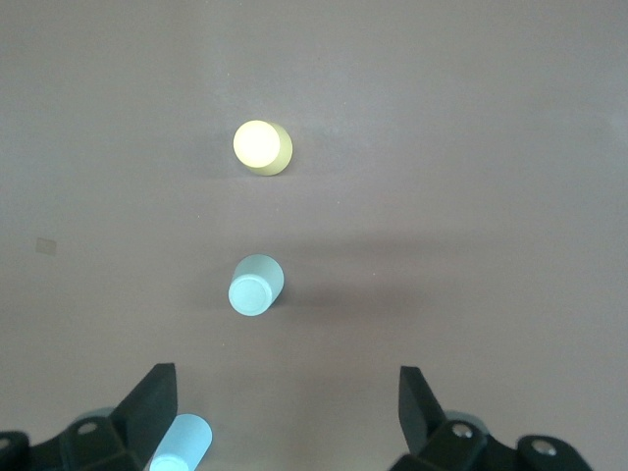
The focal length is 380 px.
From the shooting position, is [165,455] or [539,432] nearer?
[165,455]

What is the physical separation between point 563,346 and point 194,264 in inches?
22.76

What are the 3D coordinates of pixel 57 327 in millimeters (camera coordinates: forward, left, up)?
(585, 403, -141)

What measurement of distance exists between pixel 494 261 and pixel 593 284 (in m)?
0.156

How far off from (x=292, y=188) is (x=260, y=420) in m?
0.373

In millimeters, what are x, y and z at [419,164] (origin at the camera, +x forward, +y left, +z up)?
(541, -147, 104)

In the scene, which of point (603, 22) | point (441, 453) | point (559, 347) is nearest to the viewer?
point (441, 453)

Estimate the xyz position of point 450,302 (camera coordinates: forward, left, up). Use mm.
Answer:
(572, -203, -99)

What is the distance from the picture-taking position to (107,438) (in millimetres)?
105

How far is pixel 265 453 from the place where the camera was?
0.616 meters

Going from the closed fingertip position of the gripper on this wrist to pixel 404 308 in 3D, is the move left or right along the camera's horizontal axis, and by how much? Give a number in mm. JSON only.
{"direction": "right", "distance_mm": 144}

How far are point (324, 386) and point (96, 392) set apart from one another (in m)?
0.365

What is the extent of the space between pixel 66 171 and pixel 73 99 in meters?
0.102

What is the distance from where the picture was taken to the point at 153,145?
21.29 inches

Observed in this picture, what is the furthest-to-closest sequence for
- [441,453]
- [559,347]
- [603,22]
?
[559,347], [603,22], [441,453]

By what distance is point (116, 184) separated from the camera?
550mm

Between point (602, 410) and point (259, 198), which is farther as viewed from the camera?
point (602, 410)

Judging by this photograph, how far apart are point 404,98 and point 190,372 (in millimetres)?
522

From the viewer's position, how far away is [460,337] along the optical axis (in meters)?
0.580

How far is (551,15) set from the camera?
1.666 ft

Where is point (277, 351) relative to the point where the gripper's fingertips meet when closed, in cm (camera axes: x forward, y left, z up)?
(42.4, 5.0, -11.8)

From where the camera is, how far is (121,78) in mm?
526

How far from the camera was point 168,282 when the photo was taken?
1.878 ft

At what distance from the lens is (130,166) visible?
54.6 centimetres

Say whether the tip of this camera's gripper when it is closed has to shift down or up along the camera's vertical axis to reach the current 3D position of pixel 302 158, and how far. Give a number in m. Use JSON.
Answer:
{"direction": "up", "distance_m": 0.172}

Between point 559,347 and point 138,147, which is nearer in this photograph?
point 138,147

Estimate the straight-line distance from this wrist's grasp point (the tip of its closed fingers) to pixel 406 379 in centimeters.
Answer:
4.9
